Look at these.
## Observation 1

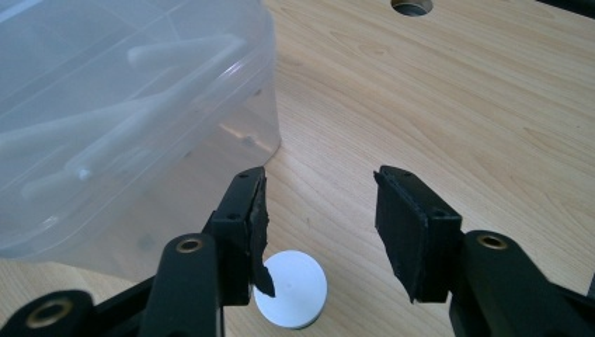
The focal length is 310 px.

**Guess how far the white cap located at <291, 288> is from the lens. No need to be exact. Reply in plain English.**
The range from the camera to the white cap located at <291, 288> is 165 mm.

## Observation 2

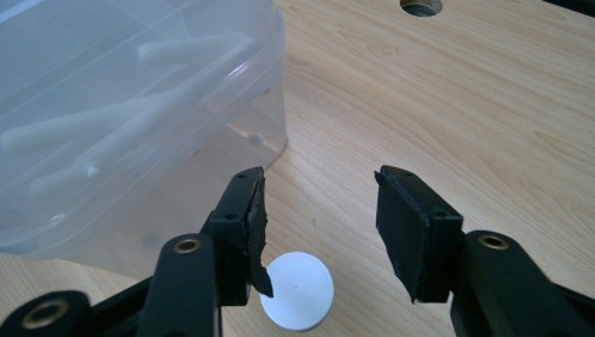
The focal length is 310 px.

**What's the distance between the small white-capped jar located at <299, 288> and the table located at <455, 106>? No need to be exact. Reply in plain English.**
The Euclidean distance from the small white-capped jar located at <299, 288> to the table located at <455, 106> measures 227 mm.

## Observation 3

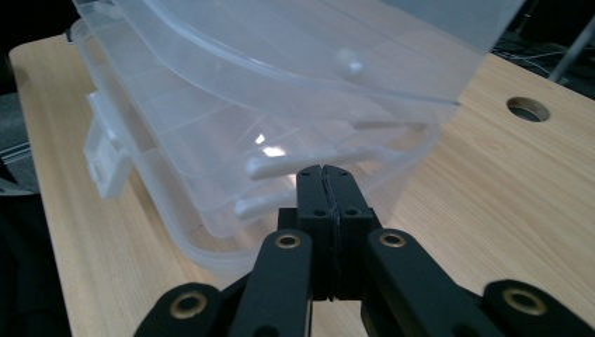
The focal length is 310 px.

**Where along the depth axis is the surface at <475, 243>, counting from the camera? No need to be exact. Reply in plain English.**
From the lens, the surface at <475, 243> is about 262 mm away.

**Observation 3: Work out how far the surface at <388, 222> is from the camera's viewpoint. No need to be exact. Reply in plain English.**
The z-distance from the camera to the surface at <388, 222> is 276 mm.

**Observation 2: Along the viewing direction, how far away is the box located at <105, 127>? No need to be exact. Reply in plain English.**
Looking through the camera, the box located at <105, 127> is about 132 mm away.

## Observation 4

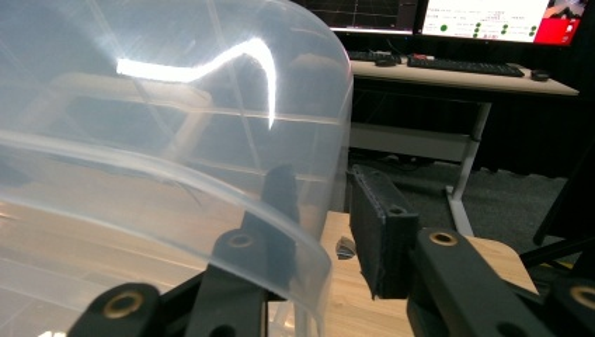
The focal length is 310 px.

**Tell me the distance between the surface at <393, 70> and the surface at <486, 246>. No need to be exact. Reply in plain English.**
The segment joining the surface at <393, 70> and the surface at <486, 246> has a length of 890 mm.

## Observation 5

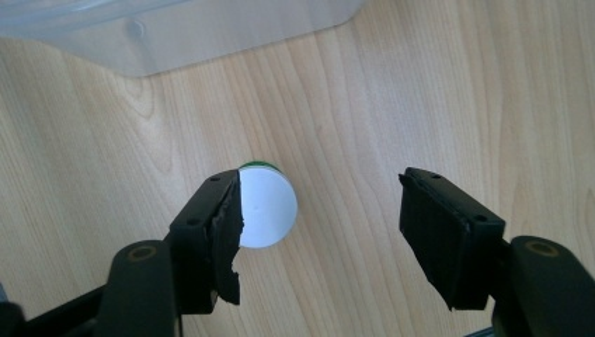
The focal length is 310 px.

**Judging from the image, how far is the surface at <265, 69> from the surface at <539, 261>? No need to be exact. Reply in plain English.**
The straight-line distance between the surface at <265, 69> and the surface at <539, 261> is 171 mm.

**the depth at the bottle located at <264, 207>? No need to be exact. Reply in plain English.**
By my estimate, the bottle located at <264, 207> is 149 mm from the camera.

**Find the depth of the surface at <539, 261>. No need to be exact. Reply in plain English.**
Along the camera's viewing axis, the surface at <539, 261> is 60 mm out.

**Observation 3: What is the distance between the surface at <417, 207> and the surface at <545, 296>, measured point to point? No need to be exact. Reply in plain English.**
The real-world distance between the surface at <417, 207> and the surface at <545, 296> is approximately 244 mm.

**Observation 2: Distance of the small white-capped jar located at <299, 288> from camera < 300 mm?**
Yes.

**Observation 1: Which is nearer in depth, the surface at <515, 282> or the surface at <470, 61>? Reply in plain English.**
Measured from the camera, the closer of the surface at <515, 282> and the surface at <470, 61> is the surface at <515, 282>.

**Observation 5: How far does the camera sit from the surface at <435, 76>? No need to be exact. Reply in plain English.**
The distance between the lens and the surface at <435, 76> is 207 mm.

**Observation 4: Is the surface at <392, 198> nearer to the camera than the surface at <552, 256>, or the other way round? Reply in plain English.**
The surface at <552, 256> and the surface at <392, 198> differ in depth, and the closer of them is the surface at <392, 198>.

